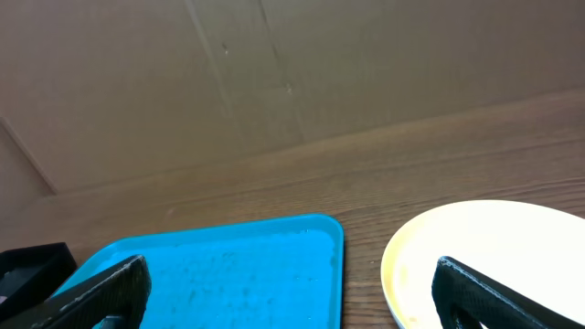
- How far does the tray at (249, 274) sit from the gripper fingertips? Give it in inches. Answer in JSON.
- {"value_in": 11.0}
